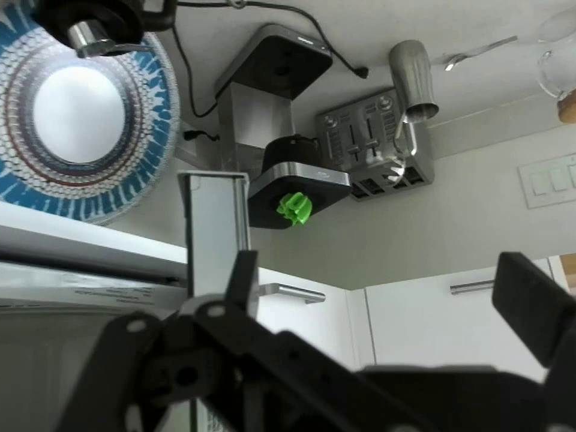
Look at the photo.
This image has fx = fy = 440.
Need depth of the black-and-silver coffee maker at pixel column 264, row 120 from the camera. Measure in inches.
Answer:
I'd estimate 38.7 in.
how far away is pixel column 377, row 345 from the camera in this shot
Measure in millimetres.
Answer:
Close to 914 mm.
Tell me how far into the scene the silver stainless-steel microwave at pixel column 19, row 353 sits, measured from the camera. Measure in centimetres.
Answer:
It's 33.5 cm away.
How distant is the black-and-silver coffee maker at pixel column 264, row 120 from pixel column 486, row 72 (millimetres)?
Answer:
About 554 mm apart.
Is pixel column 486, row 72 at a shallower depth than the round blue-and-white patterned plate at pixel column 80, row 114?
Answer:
Nope.
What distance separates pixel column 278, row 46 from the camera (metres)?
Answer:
0.875 m or so.
